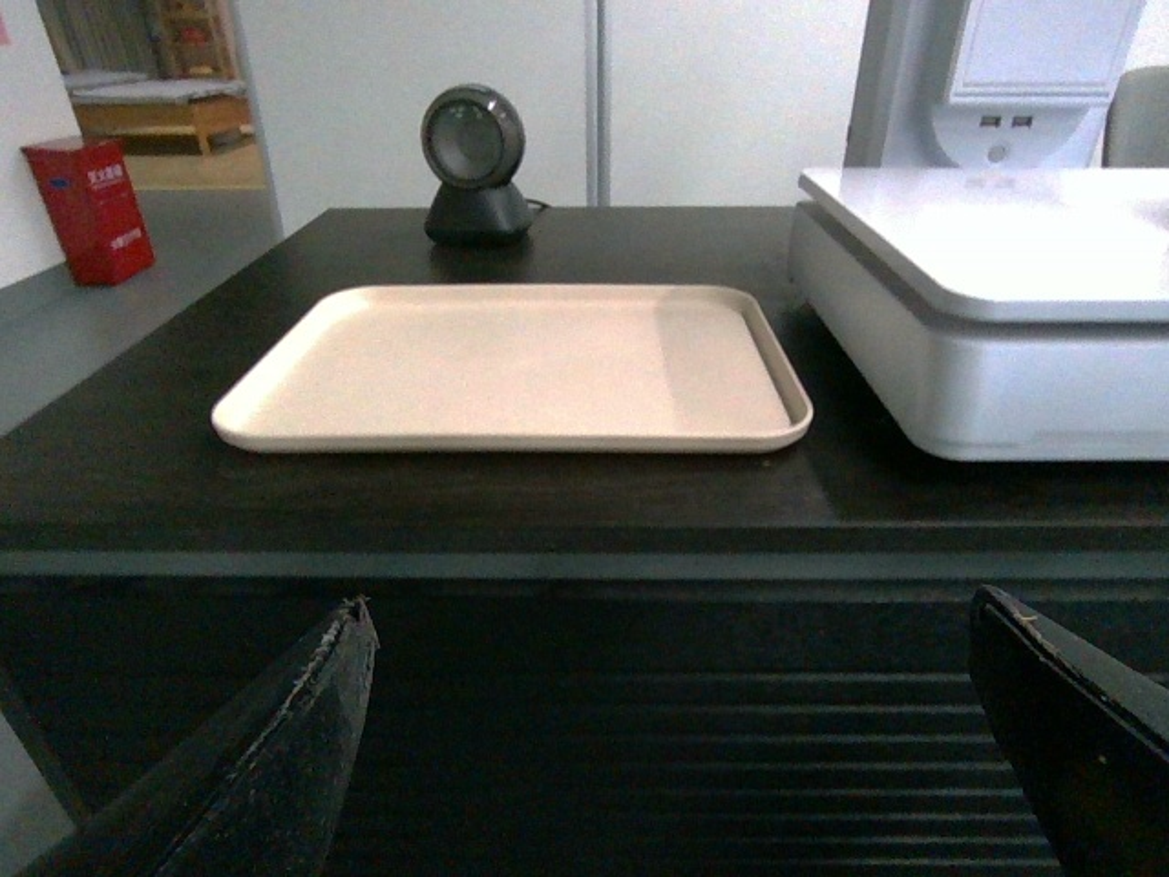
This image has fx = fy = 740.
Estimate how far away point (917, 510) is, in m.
0.32
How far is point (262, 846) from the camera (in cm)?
7.4
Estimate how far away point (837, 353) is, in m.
0.46
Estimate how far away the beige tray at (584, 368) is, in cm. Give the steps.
True size ~ 30.9 cm
Opposite edges: (252, 368), (789, 368)
Apparent size = 789 - 252 = 537 px
Distance = focal length * true size / apparent size = 740 * 30.9 / 537 = 42.6 cm
